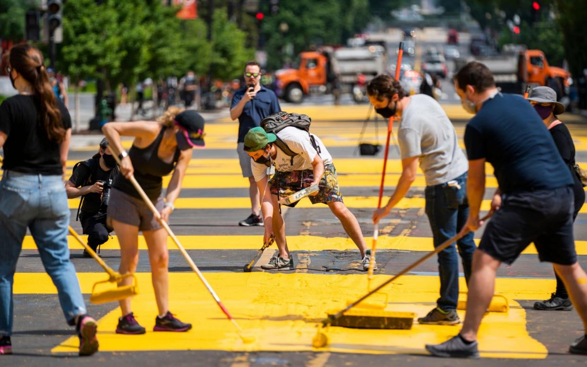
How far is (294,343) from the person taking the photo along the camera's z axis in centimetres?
1275

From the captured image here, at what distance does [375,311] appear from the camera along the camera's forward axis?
1356 centimetres

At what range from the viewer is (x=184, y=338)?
1305 centimetres

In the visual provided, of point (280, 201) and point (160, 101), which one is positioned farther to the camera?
point (160, 101)

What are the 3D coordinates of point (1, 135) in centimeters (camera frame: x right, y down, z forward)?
(-179, -29, 1183)

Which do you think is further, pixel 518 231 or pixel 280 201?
pixel 280 201

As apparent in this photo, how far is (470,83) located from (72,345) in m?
3.16

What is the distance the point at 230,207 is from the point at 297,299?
11.0 m

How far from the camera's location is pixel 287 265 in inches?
704

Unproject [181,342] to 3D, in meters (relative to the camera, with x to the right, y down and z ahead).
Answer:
(-0.74, 1.06, 12.85)

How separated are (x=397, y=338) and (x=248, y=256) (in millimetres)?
6419

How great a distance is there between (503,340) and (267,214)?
5126 millimetres

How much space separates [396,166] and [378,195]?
7.89 meters

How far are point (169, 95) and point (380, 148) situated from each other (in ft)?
116

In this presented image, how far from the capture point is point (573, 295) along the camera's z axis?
12.5 meters

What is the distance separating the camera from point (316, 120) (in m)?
65.7

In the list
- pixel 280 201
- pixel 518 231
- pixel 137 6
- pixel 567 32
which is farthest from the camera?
pixel 567 32

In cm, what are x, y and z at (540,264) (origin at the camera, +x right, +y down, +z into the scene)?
(239, 79, 1872)

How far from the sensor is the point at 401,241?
21.0 meters

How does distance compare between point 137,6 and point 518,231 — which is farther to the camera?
point 137,6

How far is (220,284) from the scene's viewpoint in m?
16.6

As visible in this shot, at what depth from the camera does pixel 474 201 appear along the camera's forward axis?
1209cm

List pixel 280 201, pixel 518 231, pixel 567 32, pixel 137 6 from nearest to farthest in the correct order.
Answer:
pixel 518 231 → pixel 280 201 → pixel 137 6 → pixel 567 32
